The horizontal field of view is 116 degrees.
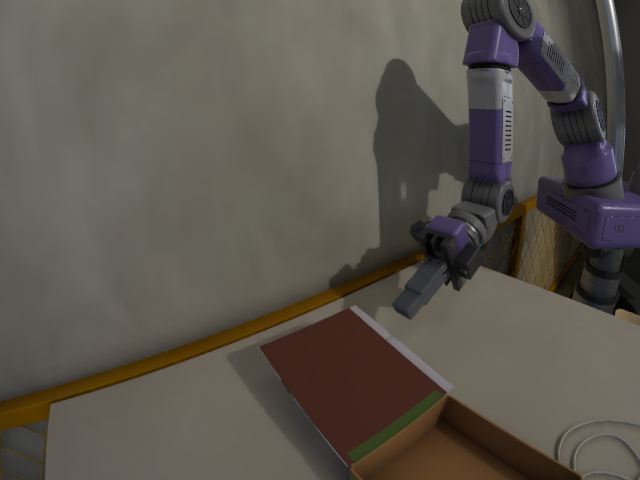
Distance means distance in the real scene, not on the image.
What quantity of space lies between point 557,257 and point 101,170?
90.11 inches

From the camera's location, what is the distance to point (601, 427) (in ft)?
0.662

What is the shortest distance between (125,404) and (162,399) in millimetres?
55

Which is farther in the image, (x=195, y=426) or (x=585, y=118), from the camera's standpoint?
(x=585, y=118)

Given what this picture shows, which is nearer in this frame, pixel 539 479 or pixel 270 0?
pixel 539 479

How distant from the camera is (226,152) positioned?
1.337 feet

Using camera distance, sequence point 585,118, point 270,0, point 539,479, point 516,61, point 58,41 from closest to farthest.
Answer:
1. point 539,479
2. point 58,41
3. point 516,61
4. point 270,0
5. point 585,118

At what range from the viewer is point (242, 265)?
465 mm

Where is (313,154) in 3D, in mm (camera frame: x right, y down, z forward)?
(-10, -135, 485)

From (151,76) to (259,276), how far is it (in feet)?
1.092

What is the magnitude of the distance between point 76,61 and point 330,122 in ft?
1.277

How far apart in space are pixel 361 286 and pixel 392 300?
73mm

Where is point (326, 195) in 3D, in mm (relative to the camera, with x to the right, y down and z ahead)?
(11, -74, 519)

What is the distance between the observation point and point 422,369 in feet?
0.975

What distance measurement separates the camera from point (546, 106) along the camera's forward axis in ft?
3.430

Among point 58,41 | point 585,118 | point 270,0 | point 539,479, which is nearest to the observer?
point 539,479

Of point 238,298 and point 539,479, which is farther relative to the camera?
point 238,298

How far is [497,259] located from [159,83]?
3.619 feet

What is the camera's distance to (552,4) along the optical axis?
100.3 centimetres

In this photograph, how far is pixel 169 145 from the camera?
361 millimetres

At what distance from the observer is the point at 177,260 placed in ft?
1.331

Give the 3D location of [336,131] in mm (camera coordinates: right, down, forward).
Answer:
(27, -179, 498)

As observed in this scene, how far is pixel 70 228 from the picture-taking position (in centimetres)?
31.0
